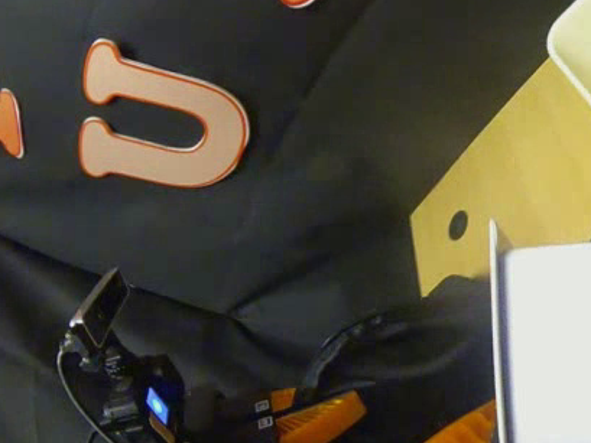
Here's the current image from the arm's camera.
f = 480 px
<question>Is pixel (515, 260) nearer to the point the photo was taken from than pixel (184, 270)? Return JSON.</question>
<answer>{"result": true}</answer>
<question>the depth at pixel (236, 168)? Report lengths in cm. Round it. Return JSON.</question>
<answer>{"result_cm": 81}</answer>
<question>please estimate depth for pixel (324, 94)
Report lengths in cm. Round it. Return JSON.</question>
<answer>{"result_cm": 69}</answer>
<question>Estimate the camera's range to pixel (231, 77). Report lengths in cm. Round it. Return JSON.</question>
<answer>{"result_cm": 66}</answer>
